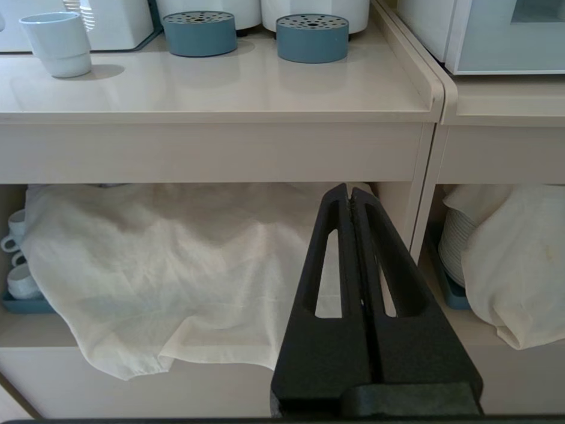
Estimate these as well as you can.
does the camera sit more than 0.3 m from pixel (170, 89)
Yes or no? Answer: yes
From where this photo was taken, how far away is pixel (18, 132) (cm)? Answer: 50.8 cm
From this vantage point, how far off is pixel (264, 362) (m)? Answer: 0.769 m
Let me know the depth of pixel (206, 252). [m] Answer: 0.756 m
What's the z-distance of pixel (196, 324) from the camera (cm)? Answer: 80.7 cm
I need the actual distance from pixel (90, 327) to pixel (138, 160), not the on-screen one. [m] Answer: 0.453 m
